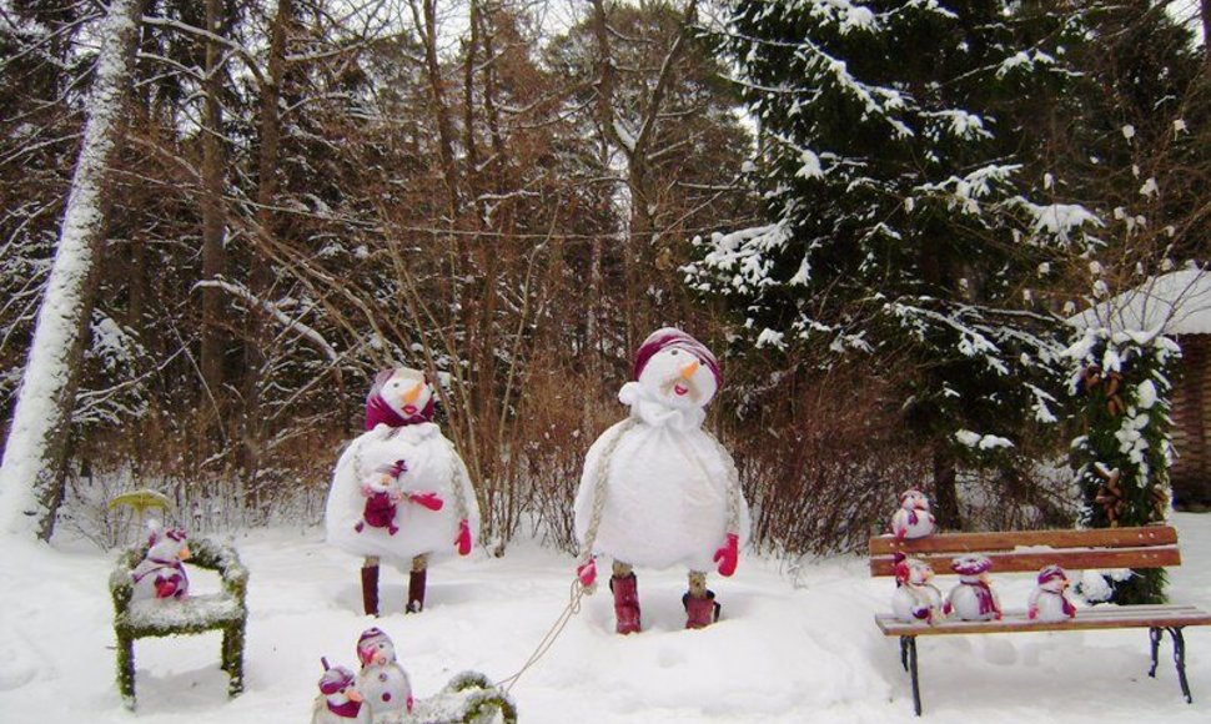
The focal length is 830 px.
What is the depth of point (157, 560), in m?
3.990
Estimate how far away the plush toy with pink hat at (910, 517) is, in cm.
459.8
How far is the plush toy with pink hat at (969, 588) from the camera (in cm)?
400.4
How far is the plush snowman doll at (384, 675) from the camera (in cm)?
317.4
